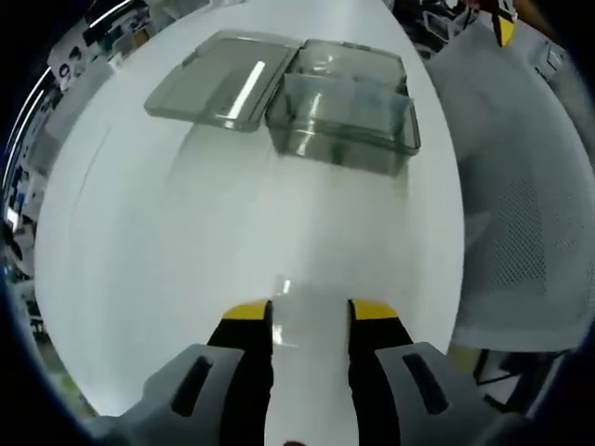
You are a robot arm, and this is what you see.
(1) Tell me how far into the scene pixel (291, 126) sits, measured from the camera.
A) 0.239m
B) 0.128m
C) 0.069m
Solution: B)
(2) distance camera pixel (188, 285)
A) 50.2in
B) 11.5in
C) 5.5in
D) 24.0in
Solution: C)
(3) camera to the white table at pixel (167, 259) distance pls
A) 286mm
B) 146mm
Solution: B)
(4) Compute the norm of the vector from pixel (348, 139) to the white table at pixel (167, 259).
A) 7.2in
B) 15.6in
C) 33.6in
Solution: A)
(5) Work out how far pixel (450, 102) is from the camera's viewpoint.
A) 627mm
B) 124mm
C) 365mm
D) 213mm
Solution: D)
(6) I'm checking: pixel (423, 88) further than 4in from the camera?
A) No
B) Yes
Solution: B)
